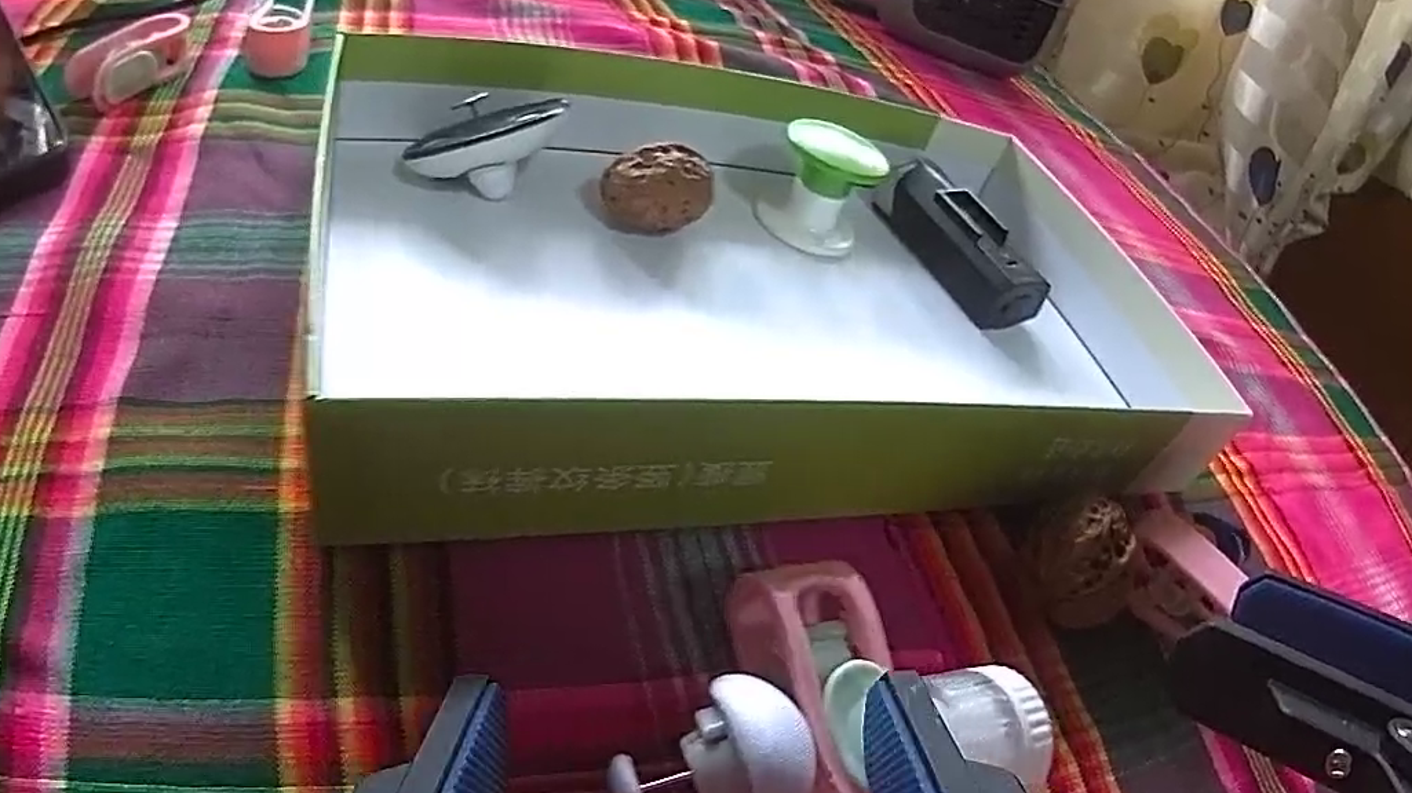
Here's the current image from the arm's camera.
Of the statements the brown wrinkled walnut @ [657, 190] is nearer or the pink clip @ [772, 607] is nearer, regarding closeness to the lens, which one holds?
=> the pink clip is nearer
If you set aside whichever of the pink clip and the brown wrinkled walnut is farther from the camera, is the brown wrinkled walnut what remains?
=> no
